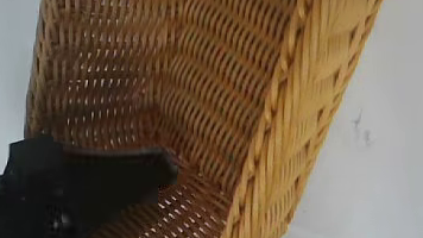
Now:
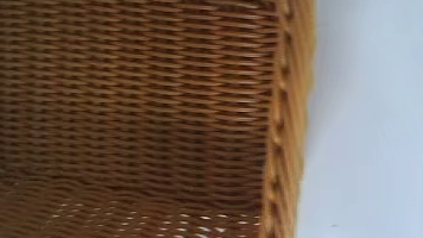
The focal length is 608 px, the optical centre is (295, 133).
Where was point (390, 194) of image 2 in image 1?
out of view
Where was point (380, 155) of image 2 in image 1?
out of view
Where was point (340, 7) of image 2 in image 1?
out of view
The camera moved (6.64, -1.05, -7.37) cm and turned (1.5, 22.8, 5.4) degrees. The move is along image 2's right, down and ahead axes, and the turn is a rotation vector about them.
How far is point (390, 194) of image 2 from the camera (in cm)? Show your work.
Same point in image 1: out of view, so can't triangulate
Depth ≈ 33.0 cm
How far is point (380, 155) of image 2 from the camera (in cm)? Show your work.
Same point in image 1: out of view, so can't triangulate
Depth ≈ 32.8 cm
